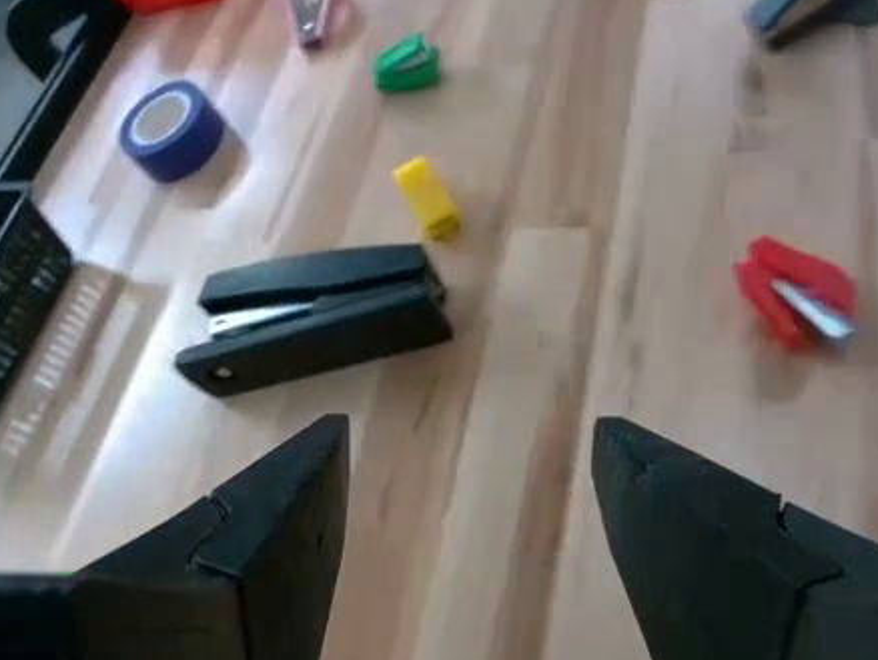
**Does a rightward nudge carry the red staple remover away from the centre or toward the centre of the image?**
Away from the centre.

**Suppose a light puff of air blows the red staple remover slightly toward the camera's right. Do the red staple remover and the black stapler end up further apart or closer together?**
Further apart.

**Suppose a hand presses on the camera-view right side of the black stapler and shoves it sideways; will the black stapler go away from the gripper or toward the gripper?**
Away from the gripper.

